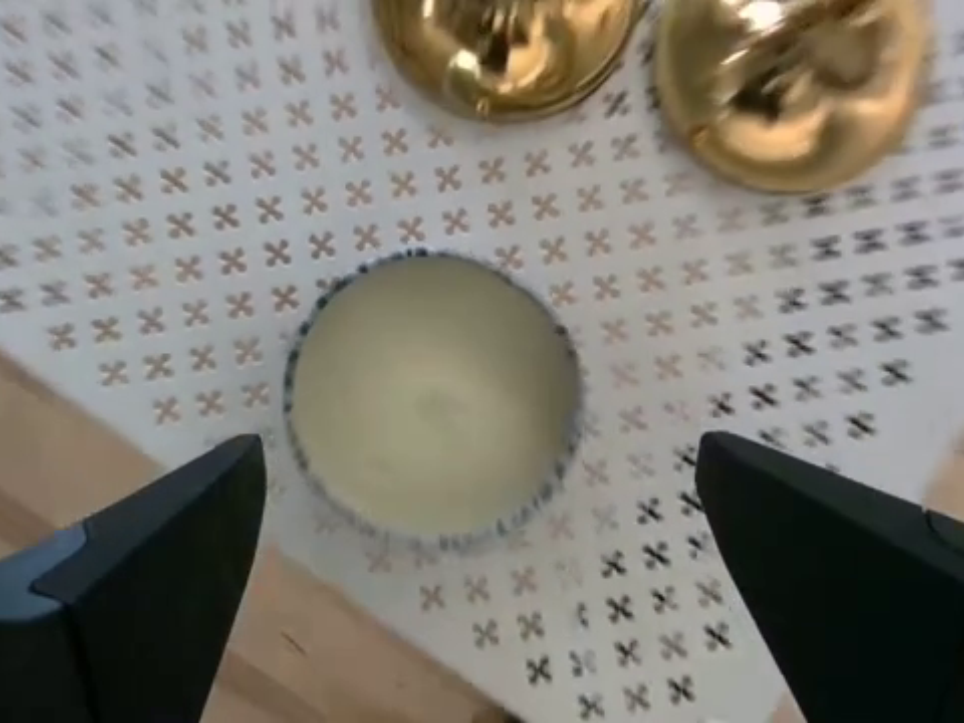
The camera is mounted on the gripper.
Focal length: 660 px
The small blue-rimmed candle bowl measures 58 mm across.
